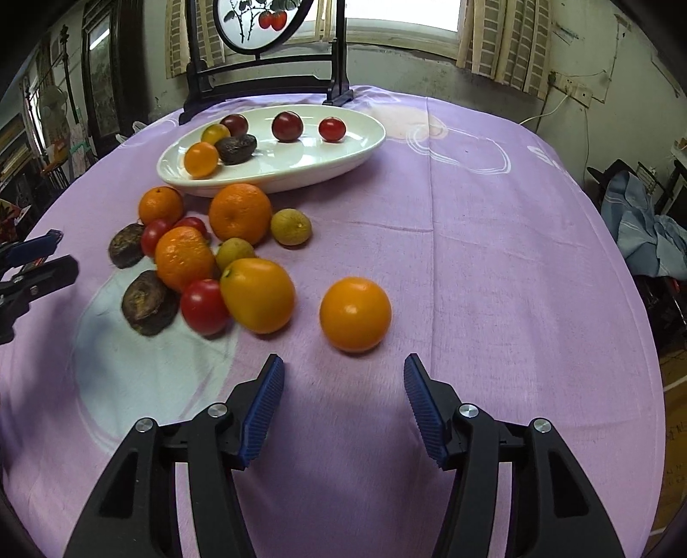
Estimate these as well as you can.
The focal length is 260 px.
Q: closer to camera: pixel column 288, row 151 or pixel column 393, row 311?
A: Pixel column 393, row 311.
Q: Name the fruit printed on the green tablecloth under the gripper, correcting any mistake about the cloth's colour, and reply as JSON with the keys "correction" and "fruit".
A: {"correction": "The tablecloth is mostly purple, not green.", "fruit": null}
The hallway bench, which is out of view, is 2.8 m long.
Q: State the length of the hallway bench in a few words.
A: 2.8 m
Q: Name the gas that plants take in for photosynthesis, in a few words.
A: Carbon dioxide
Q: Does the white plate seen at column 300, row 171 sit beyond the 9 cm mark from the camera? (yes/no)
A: Yes.
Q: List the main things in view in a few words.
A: Fruits, dish, tablecloth, gripper, curtains, framed stand
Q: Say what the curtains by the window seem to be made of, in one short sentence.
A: The curtains seem to be made of woven fabric.
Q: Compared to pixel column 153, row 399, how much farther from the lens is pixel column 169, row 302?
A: 2.7 cm.
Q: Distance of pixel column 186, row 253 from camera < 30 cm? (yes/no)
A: Yes.
